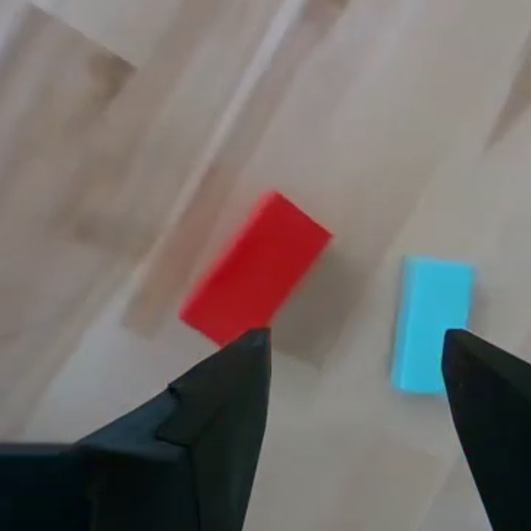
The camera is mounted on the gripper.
Seen from the camera, does reaching the red block at (255, 266) from its left put the hand between the teal block at (432, 320) and the red block at (255, 266)? Answer: No
In the picture, if the red block at (255, 266) slid a little to the right, would the sideways gap between the red block at (255, 266) and the teal block at (432, 320) widen? Answer: No
